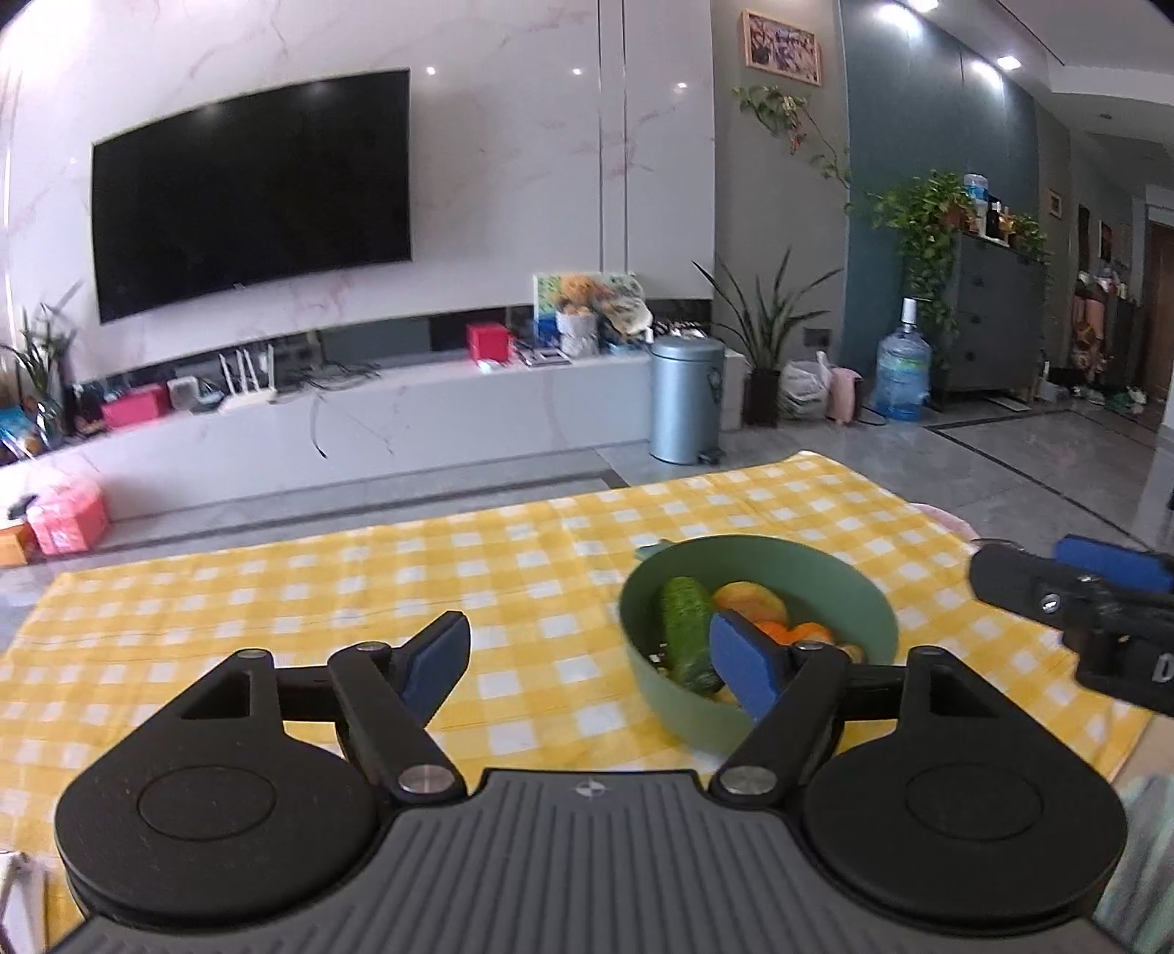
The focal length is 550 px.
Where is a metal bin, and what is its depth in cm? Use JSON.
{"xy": [687, 401], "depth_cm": 171.0}
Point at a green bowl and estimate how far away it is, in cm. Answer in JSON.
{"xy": [844, 580], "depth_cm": 38.1}
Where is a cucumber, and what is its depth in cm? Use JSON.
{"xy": [687, 624], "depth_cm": 32.9}
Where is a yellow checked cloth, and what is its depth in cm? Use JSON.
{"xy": [367, 580], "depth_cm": 50.4}
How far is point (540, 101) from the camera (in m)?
1.575
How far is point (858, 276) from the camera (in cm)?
227.0
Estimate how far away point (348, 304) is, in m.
1.678
